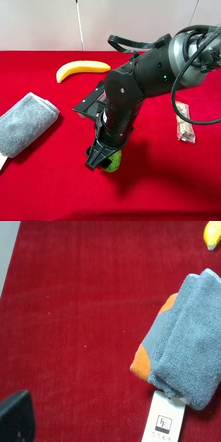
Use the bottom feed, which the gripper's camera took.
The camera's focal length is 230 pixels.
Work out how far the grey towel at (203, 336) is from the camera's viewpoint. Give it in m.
0.296 m
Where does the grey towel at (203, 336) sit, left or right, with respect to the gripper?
right
